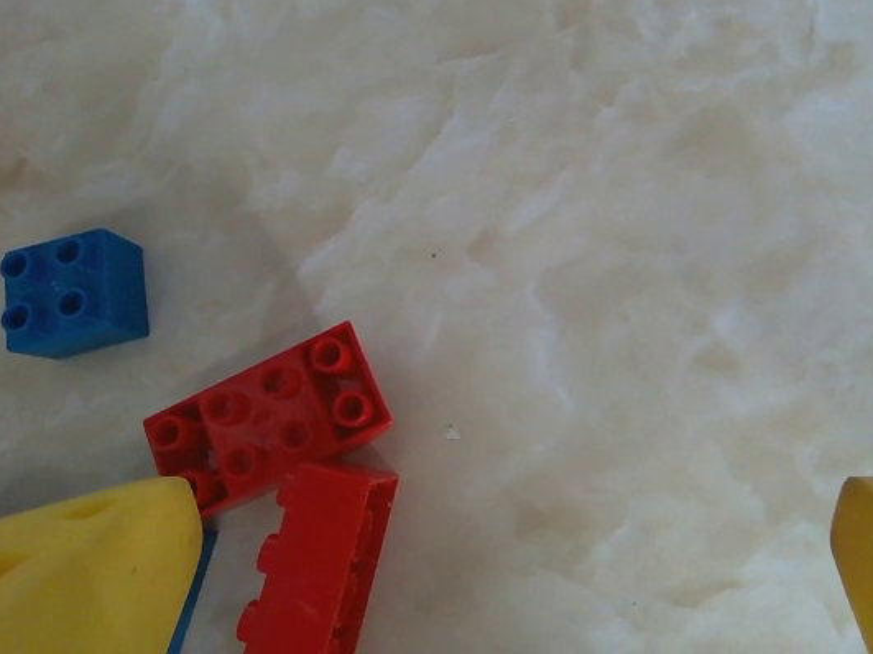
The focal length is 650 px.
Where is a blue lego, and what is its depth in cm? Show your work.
Position in the image: (76, 299)
Opposite edges: (60, 239), (86, 350)
Span in pixels = √((86 − 60)² + (350 − 239)²) = 114 px
Physical span ≈ 3.4 cm
Depth = focal length × physical span ÷ span in pixels = 650 × 3.4 ÷ 114 = 19.4 cm
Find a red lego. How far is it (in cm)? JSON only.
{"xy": [309, 403], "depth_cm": 17.5}
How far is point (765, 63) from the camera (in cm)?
21.7
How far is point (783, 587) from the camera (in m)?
0.17
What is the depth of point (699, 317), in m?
0.20
